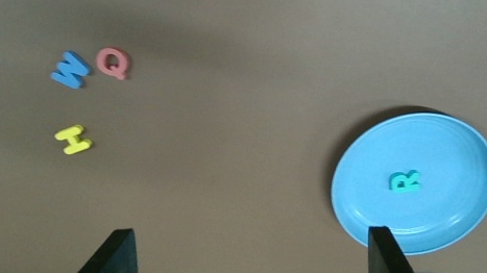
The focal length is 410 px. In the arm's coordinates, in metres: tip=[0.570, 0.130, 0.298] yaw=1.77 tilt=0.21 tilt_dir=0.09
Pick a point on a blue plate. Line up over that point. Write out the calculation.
Blue plate: at (415, 180)
Spot straight below the gripper: (273, 53)
Offset right in the image ≈ 0.174 m
Offset up in the image ≈ -0.161 m
Image right, in the arm's axes = (cos(yaw), sin(yaw)) = (cos(1.77), sin(1.77)) = (-0.198, 0.980)
Image up, in the arm's axes = (-sin(yaw), cos(yaw)) = (-0.980, -0.198)
Move = offset right × image right + offset up × image up = 0.174 × (-0.198, 0.980) + (-0.161) × (-0.980, -0.198) = (0.123, 0.202) m
Goal = tip + move = (0.570, 0.130) + (0.123, 0.202) = (0.693, 0.332) m
Distance to move = √(0.123² + 0.202²) = 0.237 m
Already lined up (within 0.02 m)? 0.237 ≥ 0.02, so no
